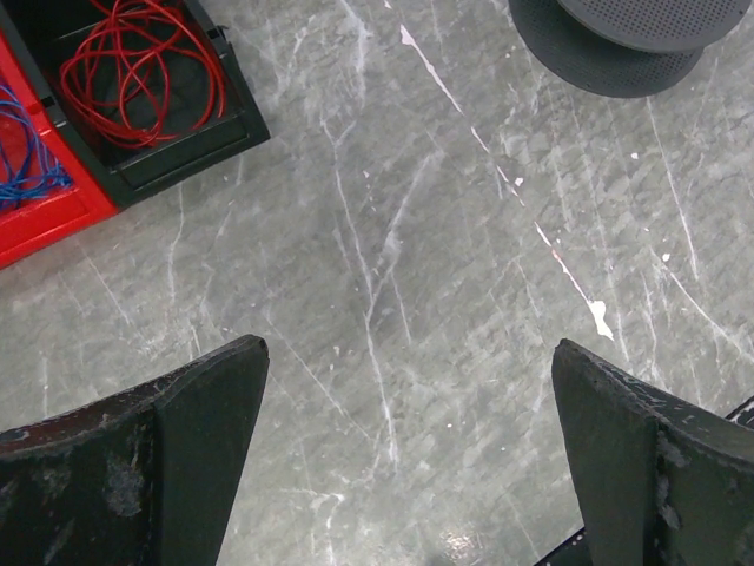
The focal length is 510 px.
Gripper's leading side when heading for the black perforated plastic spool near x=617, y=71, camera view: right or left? Right.
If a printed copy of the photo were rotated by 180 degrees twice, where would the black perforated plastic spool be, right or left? Right.
